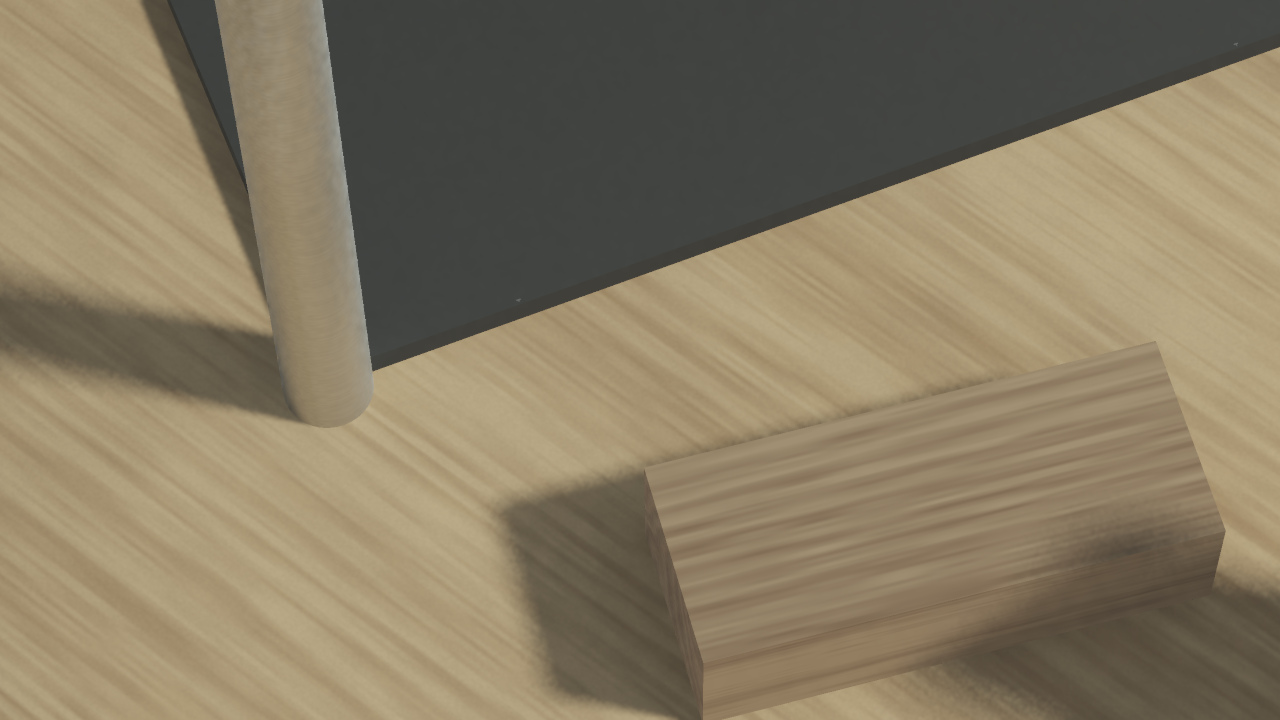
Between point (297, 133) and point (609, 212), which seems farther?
point (609, 212)

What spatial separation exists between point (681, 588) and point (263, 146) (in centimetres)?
11.2

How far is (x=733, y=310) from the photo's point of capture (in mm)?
849

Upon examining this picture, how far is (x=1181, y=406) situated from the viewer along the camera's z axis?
2.750 feet

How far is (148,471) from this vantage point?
834mm

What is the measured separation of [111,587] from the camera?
2.701 feet

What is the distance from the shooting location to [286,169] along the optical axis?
0.754 meters

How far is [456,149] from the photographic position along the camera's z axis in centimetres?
85.9

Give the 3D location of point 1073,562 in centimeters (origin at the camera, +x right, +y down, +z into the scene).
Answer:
(7.6, 3.6, 79.4)

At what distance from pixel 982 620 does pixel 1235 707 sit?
0.162 ft

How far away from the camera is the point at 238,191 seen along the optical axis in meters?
0.862

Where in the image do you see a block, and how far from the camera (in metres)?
(931,531), 0.797 metres

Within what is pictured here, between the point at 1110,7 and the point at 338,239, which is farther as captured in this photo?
the point at 1110,7

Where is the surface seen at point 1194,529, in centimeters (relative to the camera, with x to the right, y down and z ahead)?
(9.8, 3.0, 79.6)

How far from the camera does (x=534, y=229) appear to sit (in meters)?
0.851

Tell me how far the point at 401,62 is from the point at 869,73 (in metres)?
0.090

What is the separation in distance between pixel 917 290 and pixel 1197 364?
0.054 metres
